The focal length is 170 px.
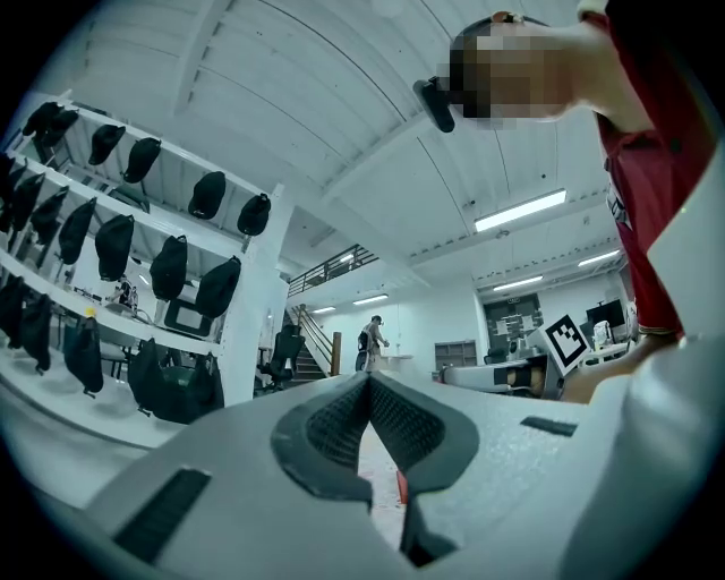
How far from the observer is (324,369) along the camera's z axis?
3.944m

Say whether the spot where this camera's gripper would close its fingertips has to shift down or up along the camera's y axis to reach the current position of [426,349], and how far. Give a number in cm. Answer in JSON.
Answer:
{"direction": "down", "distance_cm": 131.7}

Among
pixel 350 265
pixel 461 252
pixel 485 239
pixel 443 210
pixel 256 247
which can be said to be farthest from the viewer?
pixel 350 265

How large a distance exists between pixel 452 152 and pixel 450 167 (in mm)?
179

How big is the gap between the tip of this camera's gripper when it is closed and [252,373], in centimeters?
127.0

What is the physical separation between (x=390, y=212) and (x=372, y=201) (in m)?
0.323

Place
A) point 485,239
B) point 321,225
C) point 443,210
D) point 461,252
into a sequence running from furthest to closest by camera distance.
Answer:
point 321,225 → point 461,252 → point 485,239 → point 443,210

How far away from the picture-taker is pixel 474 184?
5.489ft

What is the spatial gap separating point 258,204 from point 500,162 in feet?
7.712

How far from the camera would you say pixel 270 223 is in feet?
4.286

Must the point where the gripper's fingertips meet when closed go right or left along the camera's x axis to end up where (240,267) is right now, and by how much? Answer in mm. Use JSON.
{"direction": "left", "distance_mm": 560}

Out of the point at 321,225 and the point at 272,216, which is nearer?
the point at 272,216

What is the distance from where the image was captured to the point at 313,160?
5.163ft

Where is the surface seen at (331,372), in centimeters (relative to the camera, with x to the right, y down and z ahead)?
(-73.9, 190.9, 364.1)

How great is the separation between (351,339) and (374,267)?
2.310 metres

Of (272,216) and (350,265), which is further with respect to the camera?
(350,265)

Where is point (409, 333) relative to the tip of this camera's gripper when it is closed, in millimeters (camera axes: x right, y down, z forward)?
(1098, 1032, 3868)

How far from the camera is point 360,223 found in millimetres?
2385

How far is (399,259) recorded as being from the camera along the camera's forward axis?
10.023 feet

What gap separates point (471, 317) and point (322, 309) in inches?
170.96

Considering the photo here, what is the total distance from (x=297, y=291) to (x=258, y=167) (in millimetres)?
4865

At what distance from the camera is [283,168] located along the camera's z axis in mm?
1567

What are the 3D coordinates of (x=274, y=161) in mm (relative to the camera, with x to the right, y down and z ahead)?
(-976, -1401, 1492)

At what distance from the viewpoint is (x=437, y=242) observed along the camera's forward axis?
2.822 meters

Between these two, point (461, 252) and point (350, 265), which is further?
point (350, 265)

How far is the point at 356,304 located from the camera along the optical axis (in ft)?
16.941

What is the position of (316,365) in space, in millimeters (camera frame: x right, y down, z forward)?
(-1146, 1867, 3876)
